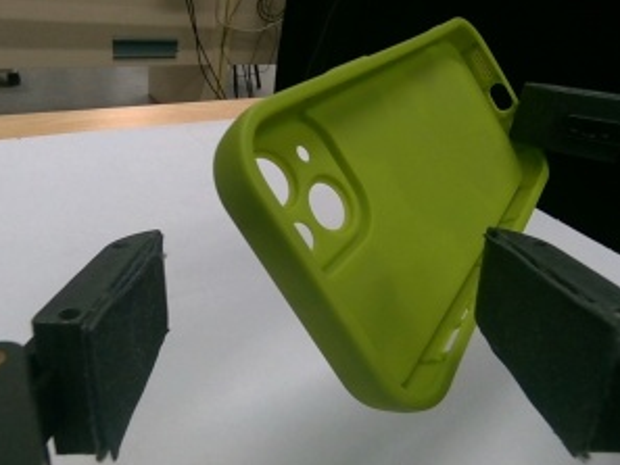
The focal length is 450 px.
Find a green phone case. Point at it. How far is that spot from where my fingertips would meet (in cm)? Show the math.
Where the fingertips would meet: at (315, 260), depth ≈ 11.4 cm
Green phone case: at (380, 136), depth ≈ 13.4 cm
Ahead = object depth - fingertip depth = 13.4 - 11.4 = 2.0 cm
Right of the fingertips ≈ 2.1 cm
Down from the fingertips ≈ -3.5 cm
Distance = sqrt(ahead^2 + right^2 + down^2) = sqrt(2.0^2 + 2.1^2 + (-3.5)^2) = 4.5 cm
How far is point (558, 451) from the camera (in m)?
0.224
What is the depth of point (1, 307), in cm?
23.2
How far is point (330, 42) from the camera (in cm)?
135.7
